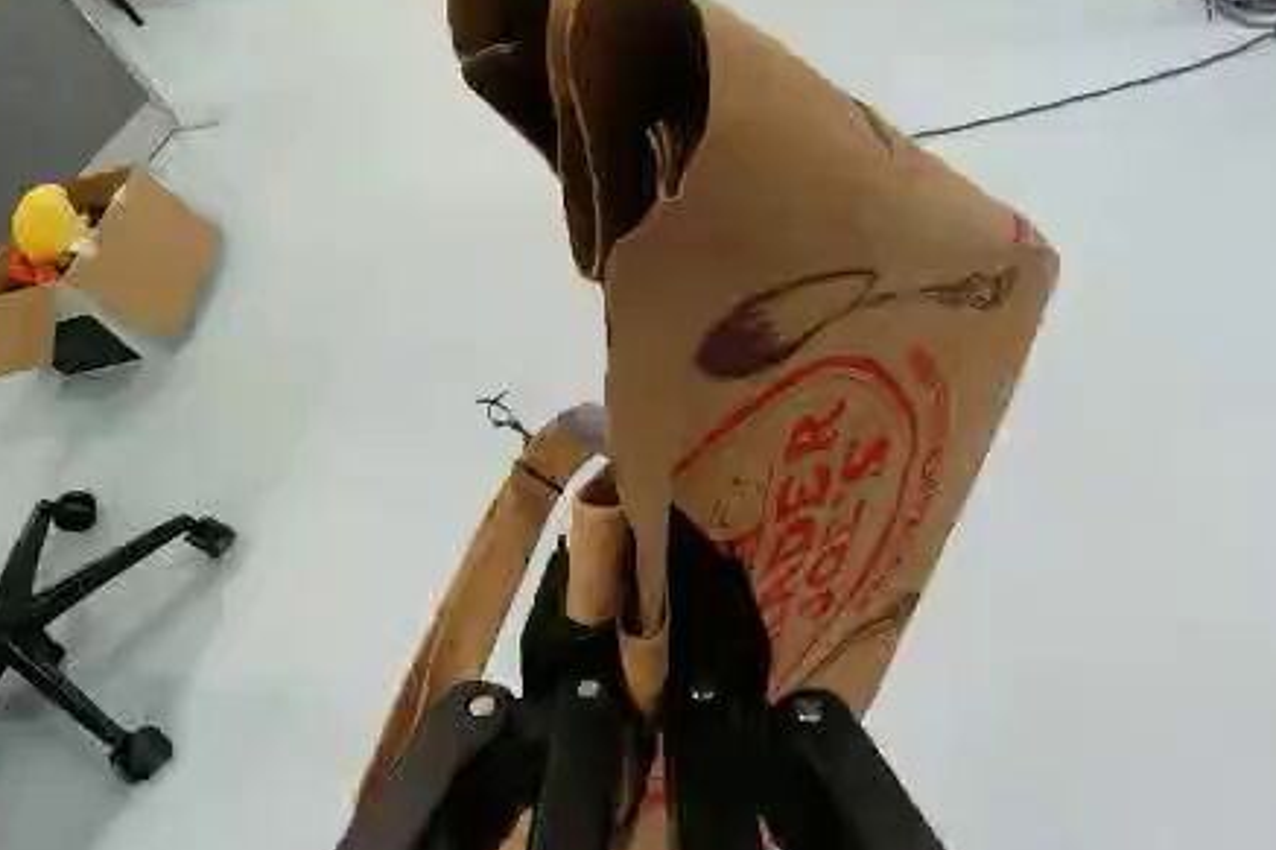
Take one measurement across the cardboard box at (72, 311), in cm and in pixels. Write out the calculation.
Actual span ~ 57.1 cm
Opposite edges: (14, 372), (180, 200)
Span in the image = sqrt((180 - 14)**2 + (372 - 200)**2) = 239 px
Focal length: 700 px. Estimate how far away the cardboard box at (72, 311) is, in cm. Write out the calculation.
Distance from the camera = focal length * actual span / span in the image = 700 * 57.1 / 239 = 167.2 cm
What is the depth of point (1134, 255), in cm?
127.2
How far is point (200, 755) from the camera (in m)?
1.104
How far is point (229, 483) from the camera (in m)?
1.444
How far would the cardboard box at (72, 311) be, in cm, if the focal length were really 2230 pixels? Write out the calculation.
Distance from the camera = focal length * actual span / span in the image = 2230 * 57.1 / 239 = 532.8 cm
